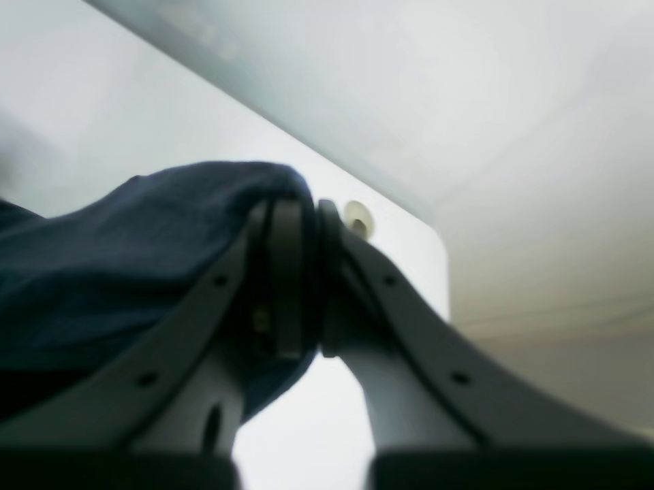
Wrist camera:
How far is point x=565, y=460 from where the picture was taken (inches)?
1.5 in.
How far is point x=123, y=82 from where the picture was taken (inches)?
16.9 in.
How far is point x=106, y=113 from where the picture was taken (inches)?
15.9 in.
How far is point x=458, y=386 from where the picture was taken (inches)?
2.3 in.
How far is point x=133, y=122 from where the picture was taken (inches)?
16.5 in.
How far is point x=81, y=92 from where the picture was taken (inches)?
15.6 in.
